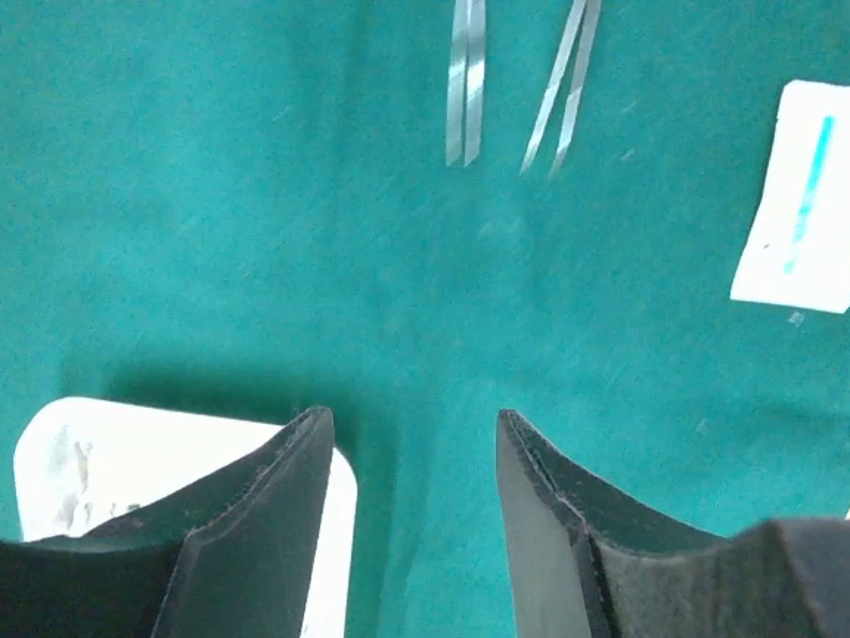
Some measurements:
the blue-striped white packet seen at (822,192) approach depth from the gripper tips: 13.6 cm.
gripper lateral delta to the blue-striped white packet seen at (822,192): 17.8 cm right.
